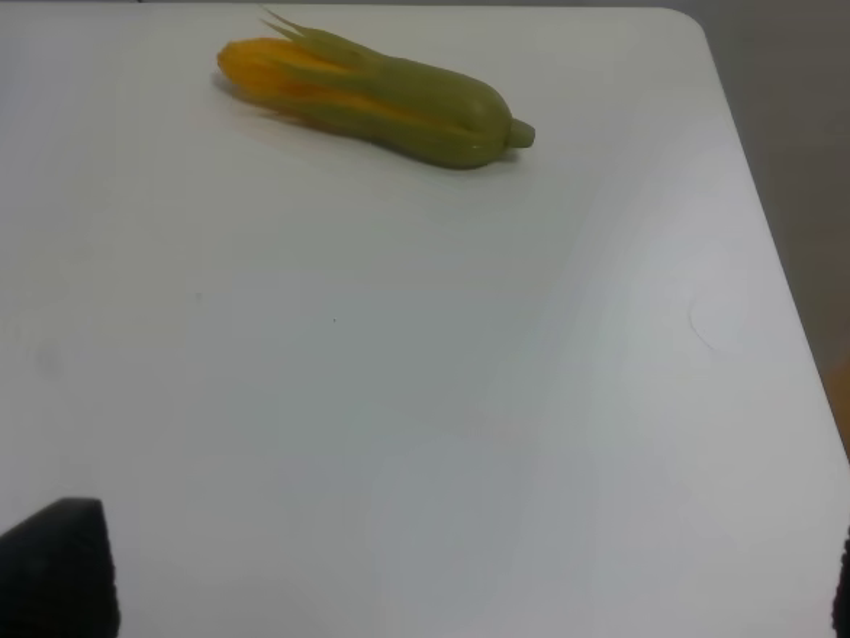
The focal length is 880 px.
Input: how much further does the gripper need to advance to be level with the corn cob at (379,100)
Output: 436 mm from the fingertips.
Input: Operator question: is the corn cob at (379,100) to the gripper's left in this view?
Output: Yes.
